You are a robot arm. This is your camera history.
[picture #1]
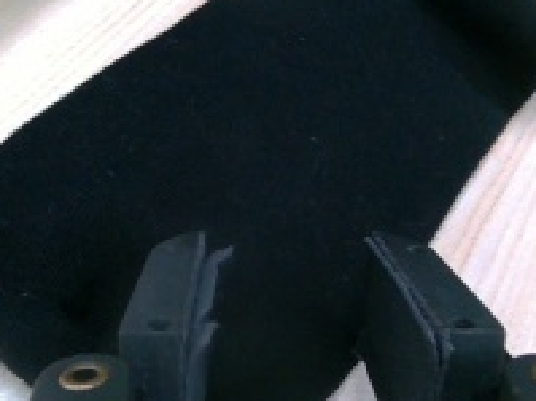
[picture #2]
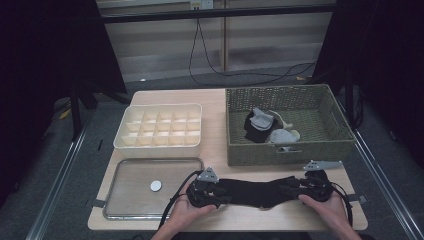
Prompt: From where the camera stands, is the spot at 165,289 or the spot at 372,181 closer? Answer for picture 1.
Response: The spot at 165,289.

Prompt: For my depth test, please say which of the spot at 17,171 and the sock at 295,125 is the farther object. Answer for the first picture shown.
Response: The sock at 295,125.

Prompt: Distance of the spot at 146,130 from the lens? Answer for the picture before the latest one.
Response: 12.4 cm.

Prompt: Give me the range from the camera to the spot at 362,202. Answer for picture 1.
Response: 13.3 cm.

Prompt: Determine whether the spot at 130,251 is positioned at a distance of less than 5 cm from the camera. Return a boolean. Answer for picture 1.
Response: False

